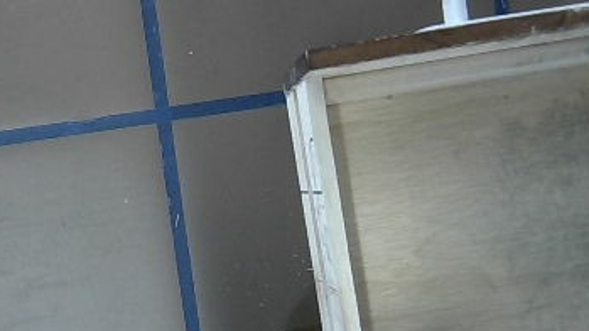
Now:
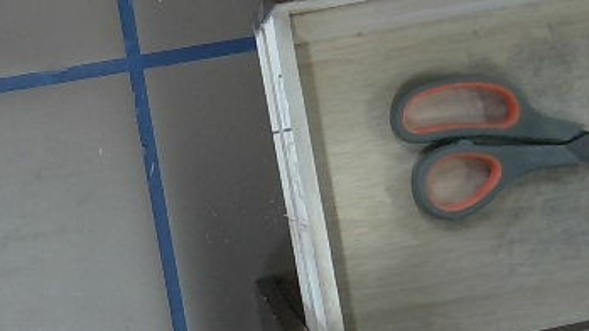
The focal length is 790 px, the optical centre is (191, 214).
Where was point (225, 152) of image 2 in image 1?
[250, 206]
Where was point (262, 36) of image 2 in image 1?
[293, 97]
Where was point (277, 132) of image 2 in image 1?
[306, 193]
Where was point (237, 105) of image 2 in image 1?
[263, 159]
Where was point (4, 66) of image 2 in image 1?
[33, 116]
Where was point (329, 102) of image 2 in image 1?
[359, 162]
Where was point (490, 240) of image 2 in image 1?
[519, 305]
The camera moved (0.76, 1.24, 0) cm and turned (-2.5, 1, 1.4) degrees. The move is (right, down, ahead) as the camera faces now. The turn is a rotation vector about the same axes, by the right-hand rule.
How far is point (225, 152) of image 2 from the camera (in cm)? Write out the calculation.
Match in image 1: (250, 206)
Lens distortion: small
Corrected for the turn = (250, 206) rotated by (2.5, -1, -1.4) degrees = (236, 170)
Parallax in y = 170 − 152 = 18 px
Pixels from centre = 170 − 214 = -44 px
Depth = (focal length × move down − pixels from centre × move ahead) / parallax = (790 × 1.24 − (-44) × 0) / 18 = (979.6 − 0) / 18 = 979.6 / 18 = 54.4 cm
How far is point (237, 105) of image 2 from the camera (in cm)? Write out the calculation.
Match in image 1: (263, 159)
Lens distortion: small
Corrected for the turn = (263, 159) rotated by (2.5, -1, -1.4) degrees = (248, 123)
Parallax in y = 123 − 105 = 18 px
Pixels from centre = 123 − 214 = -91 px
Depth = (focal length × move down − pixels from centre × move ahead) / parallax = (790 × 1.24 − (-91) × 0) / 18 = (979.6 − 0) / 18 = 979.6 / 18 = 54.4 cm
